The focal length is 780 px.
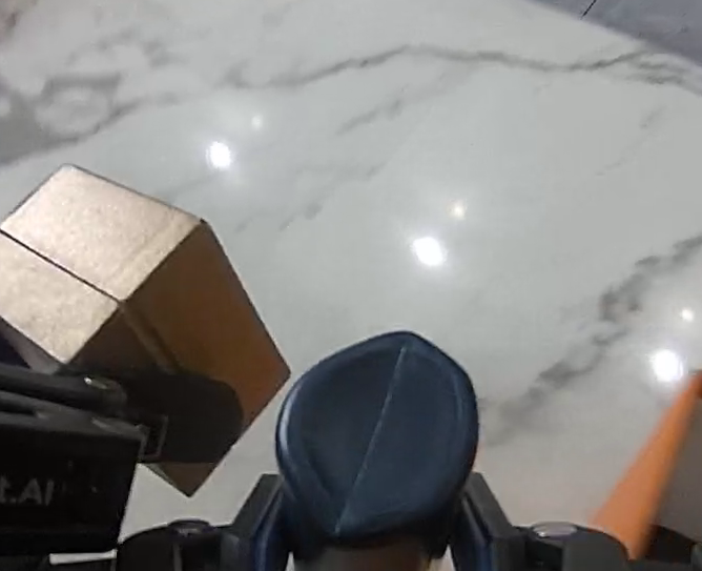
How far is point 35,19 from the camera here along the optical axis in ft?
1.659

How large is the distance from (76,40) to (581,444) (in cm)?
40.1

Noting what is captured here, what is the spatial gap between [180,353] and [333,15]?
1.257ft

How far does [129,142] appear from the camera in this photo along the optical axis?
1.387 feet

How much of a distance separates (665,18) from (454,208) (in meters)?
1.019

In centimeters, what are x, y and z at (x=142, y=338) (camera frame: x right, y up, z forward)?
(-4.1, -1.0, 15.2)

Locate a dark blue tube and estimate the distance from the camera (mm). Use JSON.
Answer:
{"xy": [376, 431], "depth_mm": 110}

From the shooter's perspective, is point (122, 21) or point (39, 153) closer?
point (39, 153)

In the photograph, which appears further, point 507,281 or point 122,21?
point 122,21

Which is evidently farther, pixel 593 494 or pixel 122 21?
pixel 122 21

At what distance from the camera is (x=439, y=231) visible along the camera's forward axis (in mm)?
379

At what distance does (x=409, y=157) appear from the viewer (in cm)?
41.1

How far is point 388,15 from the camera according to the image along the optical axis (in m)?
0.492

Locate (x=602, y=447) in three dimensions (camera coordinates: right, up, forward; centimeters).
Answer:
(10.4, -6.7, 30.9)

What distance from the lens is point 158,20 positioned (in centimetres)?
49.4

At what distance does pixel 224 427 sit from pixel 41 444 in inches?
3.07

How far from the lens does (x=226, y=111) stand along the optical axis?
0.434 m

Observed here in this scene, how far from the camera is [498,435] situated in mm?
314
